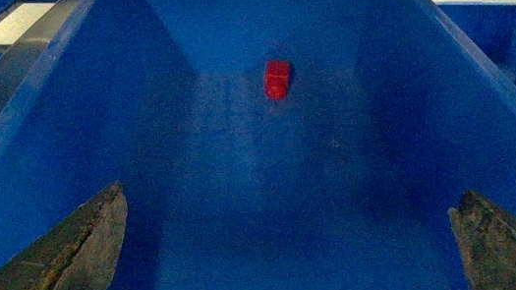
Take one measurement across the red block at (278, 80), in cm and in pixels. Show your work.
Real size: about 3.5 cm
Edges: (264, 80), (290, 80)
Size in pixels = 290 - 264 = 26 px
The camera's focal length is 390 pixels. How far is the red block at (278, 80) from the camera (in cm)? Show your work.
Depth = focal length * real size / size in pixels = 390 * 3.5 / 26 = 52.5 cm
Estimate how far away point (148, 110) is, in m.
0.53
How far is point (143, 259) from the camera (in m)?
0.36
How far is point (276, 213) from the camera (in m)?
0.40
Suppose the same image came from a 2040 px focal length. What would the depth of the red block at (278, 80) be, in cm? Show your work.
Depth = focal length * real size / size in pixels = 2040 * 3.5 / 26 = 274.6 cm
